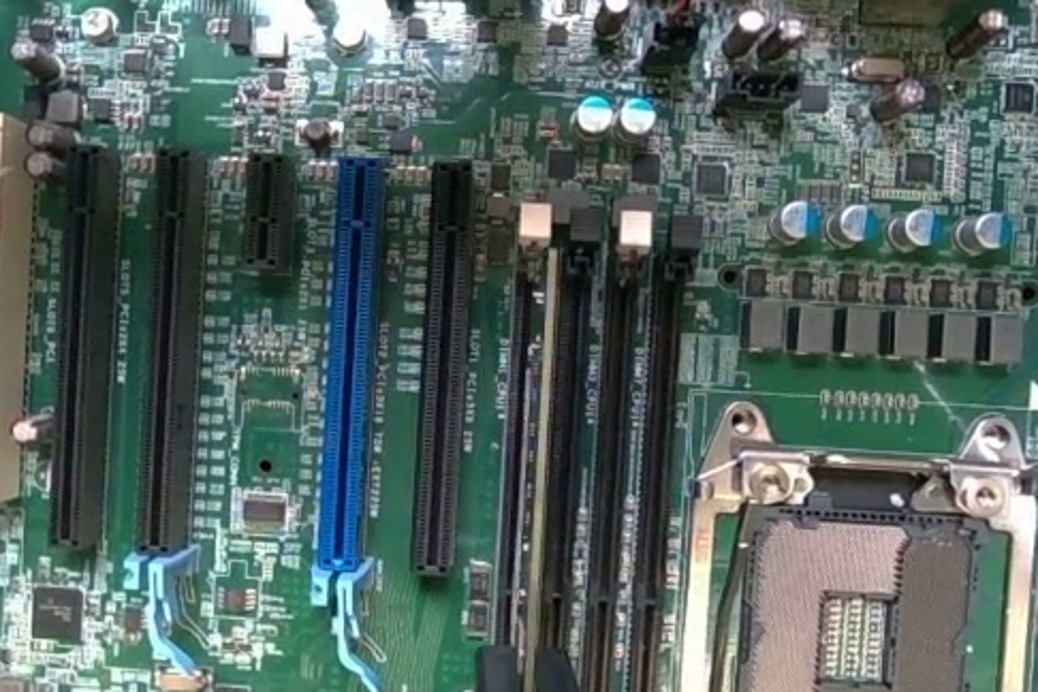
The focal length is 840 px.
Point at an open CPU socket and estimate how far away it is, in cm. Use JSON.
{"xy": [855, 626], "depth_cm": 18.8}
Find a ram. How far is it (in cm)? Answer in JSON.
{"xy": [526, 458], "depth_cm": 19.0}
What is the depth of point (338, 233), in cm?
18.4
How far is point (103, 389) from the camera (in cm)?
19.3
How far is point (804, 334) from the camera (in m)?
0.182
